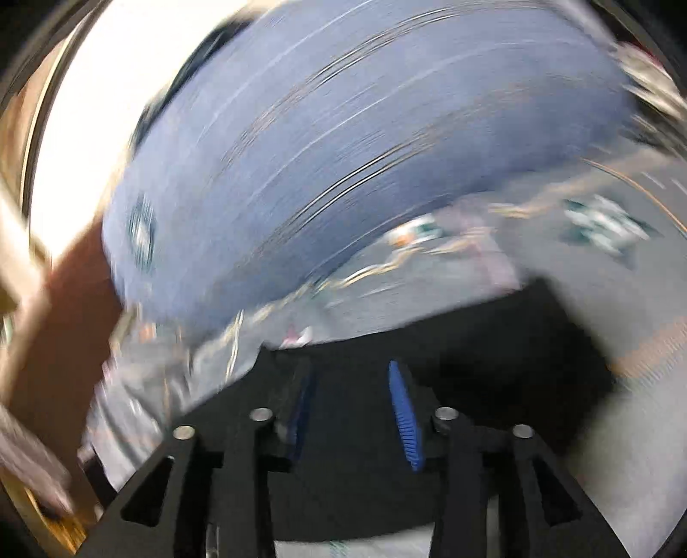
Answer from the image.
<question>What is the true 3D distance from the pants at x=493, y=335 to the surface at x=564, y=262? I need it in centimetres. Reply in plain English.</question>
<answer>Looks like 10.4 cm.</answer>
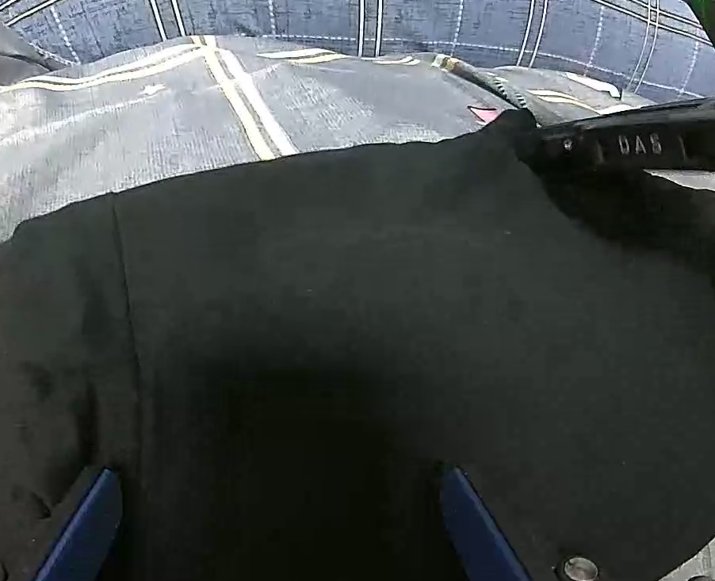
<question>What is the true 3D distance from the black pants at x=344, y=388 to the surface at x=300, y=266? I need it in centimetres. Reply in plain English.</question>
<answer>Looks like 3.9 cm.</answer>
